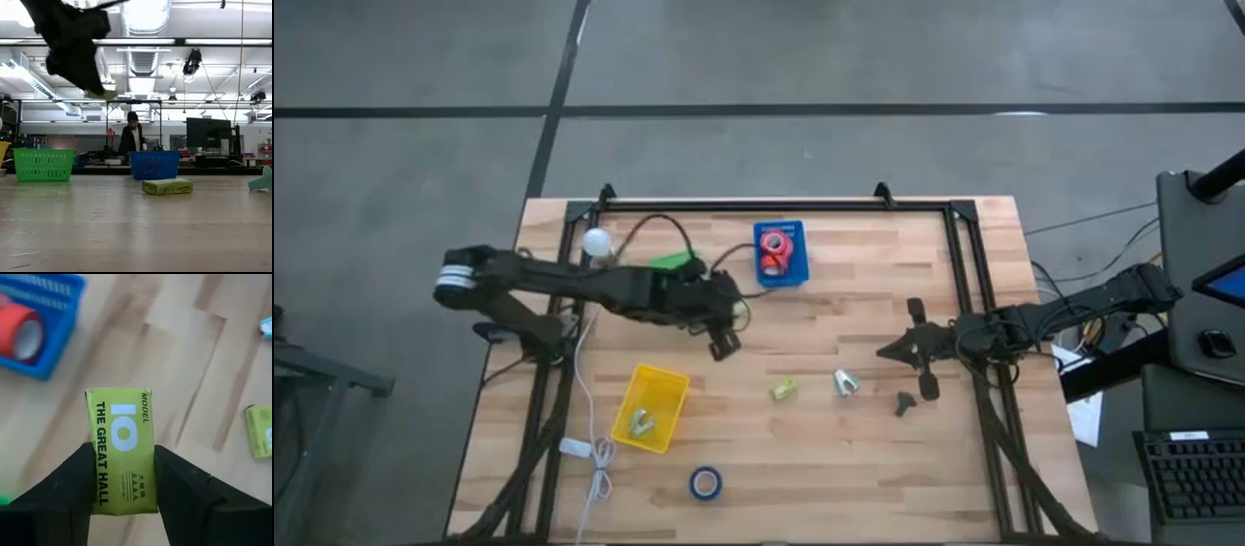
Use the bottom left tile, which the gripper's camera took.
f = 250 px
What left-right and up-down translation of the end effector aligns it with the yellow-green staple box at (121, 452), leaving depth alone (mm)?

left by 2 and up by 7

